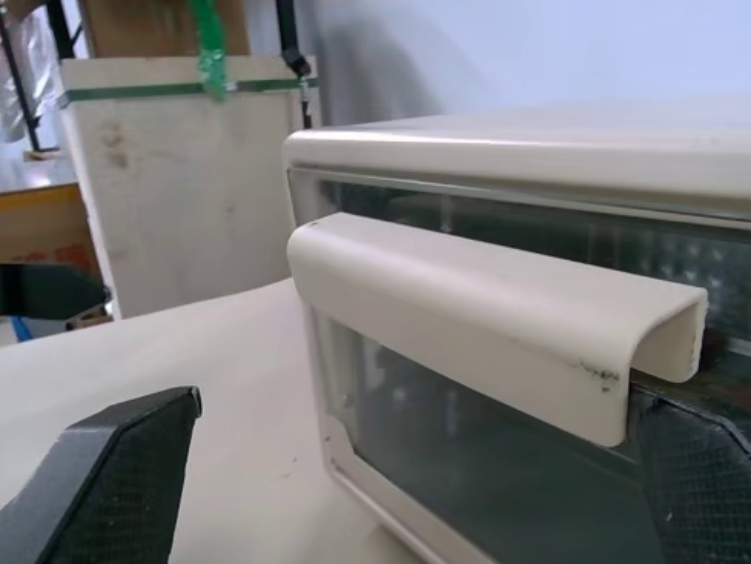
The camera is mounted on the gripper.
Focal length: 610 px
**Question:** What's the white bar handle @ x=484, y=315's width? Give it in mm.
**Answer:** ~35 millimeters

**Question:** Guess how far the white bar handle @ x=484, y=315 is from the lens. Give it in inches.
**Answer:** ~4.8 inches

